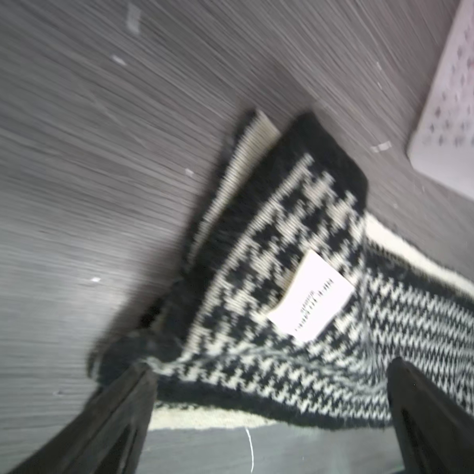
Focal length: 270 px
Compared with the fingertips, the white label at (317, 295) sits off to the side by 34 millimeters right.
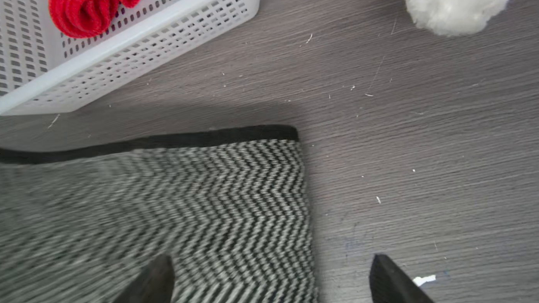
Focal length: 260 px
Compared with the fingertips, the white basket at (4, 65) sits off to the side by 310 millimeters left.
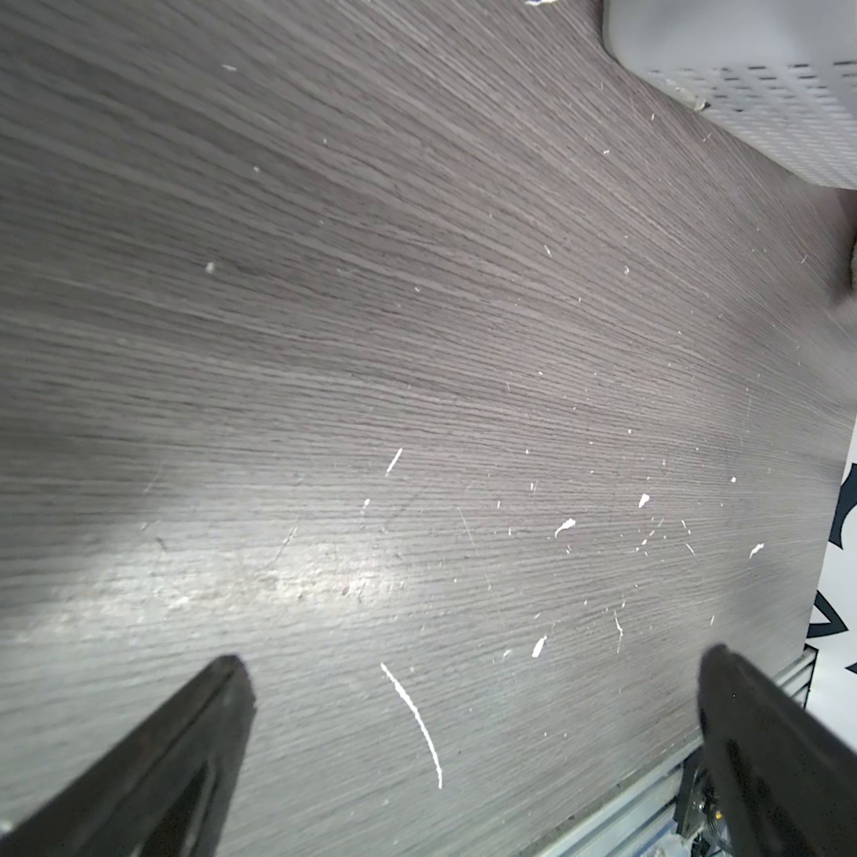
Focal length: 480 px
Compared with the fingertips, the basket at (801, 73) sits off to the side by 124 millimeters right.
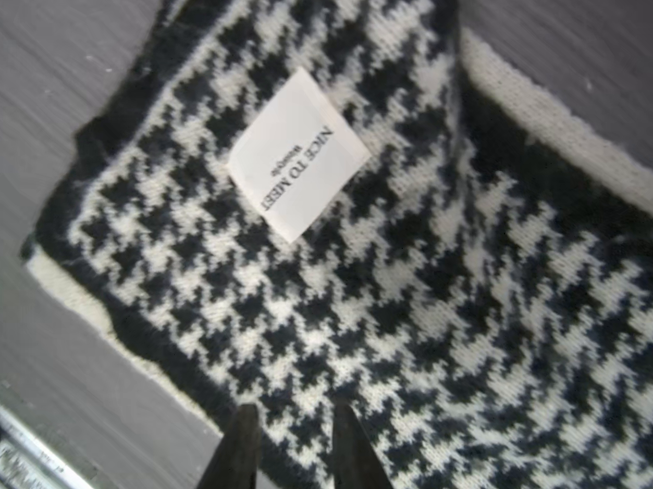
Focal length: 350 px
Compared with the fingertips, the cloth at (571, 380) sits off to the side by 105 millimeters right.
